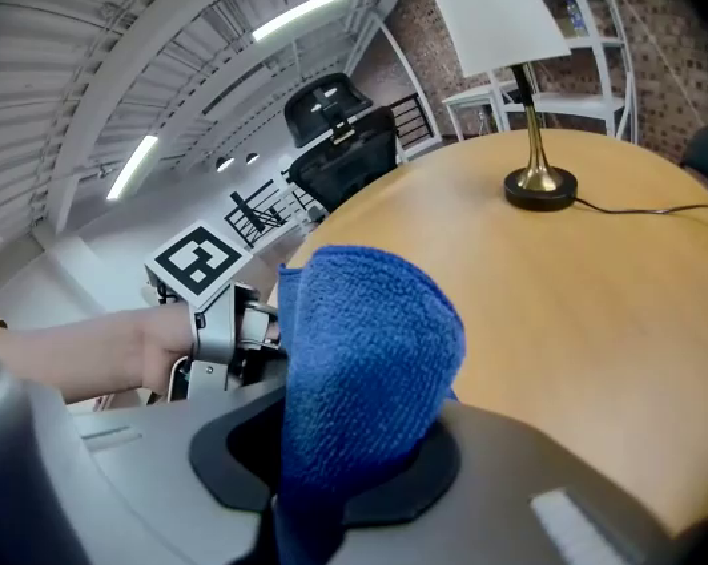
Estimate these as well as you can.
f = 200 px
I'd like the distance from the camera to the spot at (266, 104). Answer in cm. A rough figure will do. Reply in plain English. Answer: The distance between the lens and the spot at (266, 104) is 296 centimetres.
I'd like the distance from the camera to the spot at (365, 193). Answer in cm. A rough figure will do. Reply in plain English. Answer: The distance between the lens and the spot at (365, 193) is 67 centimetres.
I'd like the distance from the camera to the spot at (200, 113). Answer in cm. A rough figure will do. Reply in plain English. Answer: The distance between the lens and the spot at (200, 113) is 209 centimetres.
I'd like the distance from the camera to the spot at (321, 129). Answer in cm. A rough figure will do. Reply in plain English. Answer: The distance between the lens and the spot at (321, 129) is 61 centimetres.
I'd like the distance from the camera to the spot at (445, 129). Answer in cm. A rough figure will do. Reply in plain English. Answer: The distance between the lens and the spot at (445, 129) is 271 centimetres.
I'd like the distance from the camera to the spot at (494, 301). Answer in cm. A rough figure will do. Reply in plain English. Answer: The distance between the lens and the spot at (494, 301) is 21 centimetres.
